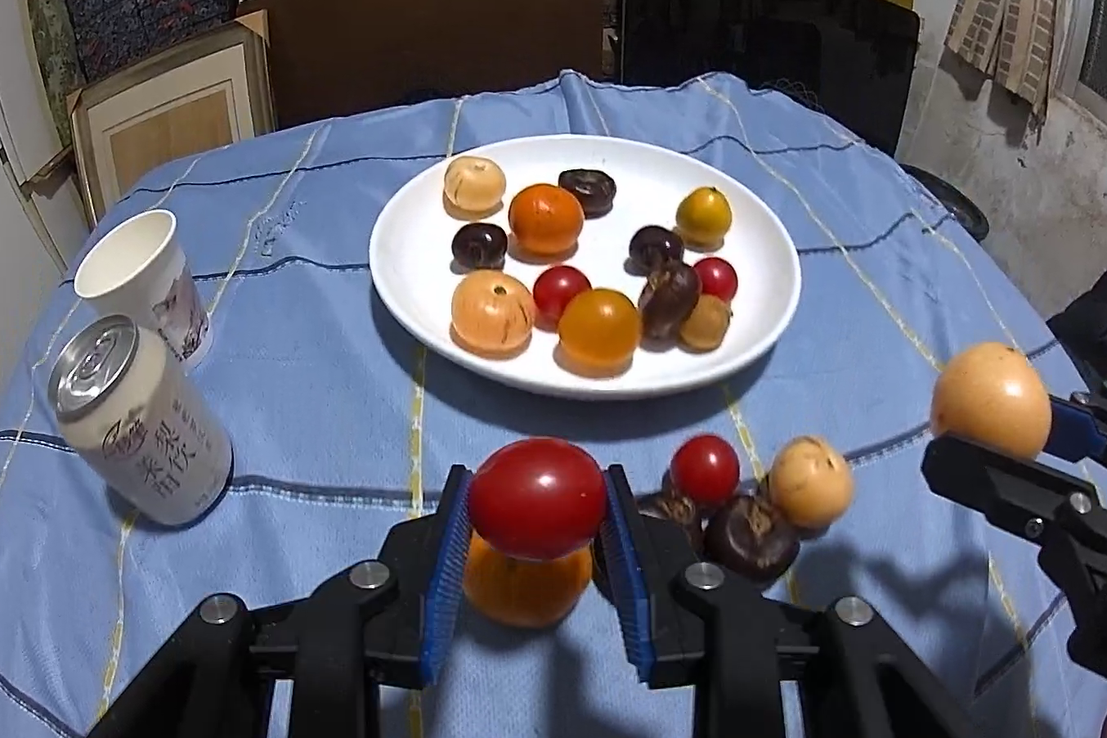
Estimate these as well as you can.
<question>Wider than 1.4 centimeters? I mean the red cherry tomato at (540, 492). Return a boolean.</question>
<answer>True</answer>
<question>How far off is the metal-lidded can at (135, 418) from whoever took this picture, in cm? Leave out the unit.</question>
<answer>14.7</answer>
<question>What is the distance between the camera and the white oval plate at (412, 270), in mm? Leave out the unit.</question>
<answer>287</answer>
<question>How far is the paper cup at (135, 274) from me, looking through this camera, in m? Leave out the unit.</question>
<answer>0.191</answer>
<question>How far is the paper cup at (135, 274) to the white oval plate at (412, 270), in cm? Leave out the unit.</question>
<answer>16.0</answer>
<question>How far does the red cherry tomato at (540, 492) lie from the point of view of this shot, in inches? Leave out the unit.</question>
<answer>4.0</answer>
